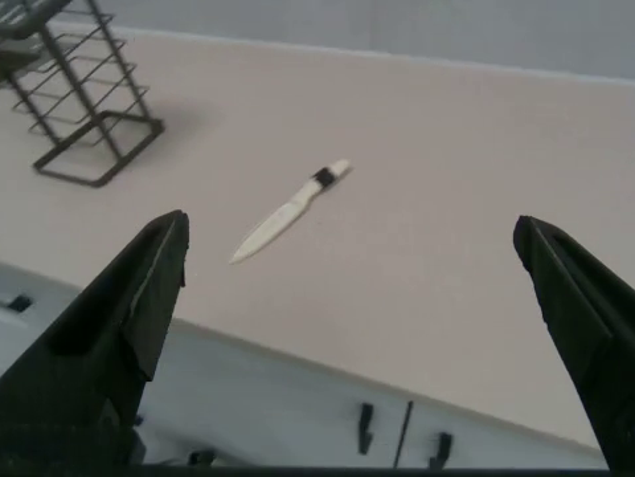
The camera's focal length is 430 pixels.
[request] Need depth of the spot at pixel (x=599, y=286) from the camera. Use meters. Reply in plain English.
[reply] From the viewpoint of this photo, the spot at pixel (x=599, y=286) is 0.093 m away.
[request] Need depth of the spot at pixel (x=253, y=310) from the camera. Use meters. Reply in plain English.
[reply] From the viewpoint of this photo, the spot at pixel (x=253, y=310) is 0.431 m away.
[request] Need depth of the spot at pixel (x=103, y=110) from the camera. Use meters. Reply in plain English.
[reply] From the viewpoint of this photo, the spot at pixel (x=103, y=110) is 0.693 m away.
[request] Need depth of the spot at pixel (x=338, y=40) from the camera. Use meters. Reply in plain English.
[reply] From the viewpoint of this photo, the spot at pixel (x=338, y=40) is 0.779 m away.
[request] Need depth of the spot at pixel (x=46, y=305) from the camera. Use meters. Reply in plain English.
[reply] From the viewpoint of this photo, the spot at pixel (x=46, y=305) is 0.539 m away.
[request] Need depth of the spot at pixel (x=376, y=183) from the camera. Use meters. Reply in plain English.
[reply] From the viewpoint of this photo, the spot at pixel (x=376, y=183) is 0.543 m away.
